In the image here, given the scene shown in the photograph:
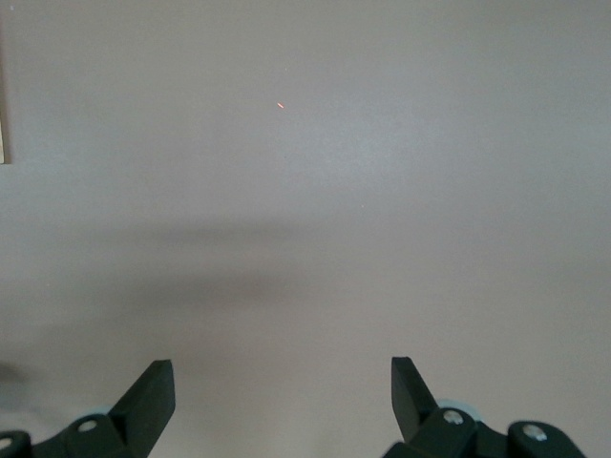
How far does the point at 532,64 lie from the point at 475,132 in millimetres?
124

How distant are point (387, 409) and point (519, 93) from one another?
1.765ft

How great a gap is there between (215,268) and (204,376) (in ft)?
0.601

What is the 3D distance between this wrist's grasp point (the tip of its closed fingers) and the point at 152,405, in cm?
5.6

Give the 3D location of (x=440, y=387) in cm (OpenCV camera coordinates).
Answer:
(21.9, 26.0, 60.6)

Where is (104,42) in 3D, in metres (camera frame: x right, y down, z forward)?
(-0.294, -0.272, 0.529)

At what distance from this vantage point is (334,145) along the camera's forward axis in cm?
55.0

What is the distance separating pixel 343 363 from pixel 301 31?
1.676 ft

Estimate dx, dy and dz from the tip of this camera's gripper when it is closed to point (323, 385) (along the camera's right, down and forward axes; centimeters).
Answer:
(3.6, 19.4, 44.1)

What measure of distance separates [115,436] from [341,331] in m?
0.514

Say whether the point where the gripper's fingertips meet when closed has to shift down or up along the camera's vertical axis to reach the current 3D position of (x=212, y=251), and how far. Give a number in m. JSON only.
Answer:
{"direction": "up", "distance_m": 0.027}

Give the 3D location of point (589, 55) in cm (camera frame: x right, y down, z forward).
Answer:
(41.0, -25.5, 53.3)

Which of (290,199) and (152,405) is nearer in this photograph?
(152,405)

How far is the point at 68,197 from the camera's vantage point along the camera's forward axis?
0.561 m

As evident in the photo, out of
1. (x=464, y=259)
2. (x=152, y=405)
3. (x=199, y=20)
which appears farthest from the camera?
(x=464, y=259)

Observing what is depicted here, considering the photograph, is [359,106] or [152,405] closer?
[152,405]

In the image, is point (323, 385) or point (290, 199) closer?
point (290, 199)

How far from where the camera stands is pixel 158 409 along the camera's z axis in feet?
0.438

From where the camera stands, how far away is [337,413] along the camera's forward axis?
612 millimetres

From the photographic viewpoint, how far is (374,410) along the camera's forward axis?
0.611m

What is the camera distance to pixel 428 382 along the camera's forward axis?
605 millimetres

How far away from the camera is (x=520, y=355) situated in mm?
599

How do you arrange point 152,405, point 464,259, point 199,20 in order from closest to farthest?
point 152,405 < point 199,20 < point 464,259

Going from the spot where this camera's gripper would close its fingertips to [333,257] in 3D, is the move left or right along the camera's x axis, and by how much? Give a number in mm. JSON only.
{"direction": "right", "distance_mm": 51}

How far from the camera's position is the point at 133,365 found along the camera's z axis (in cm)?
59.9

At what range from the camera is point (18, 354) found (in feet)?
1.953

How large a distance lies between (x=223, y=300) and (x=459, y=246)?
379 mm
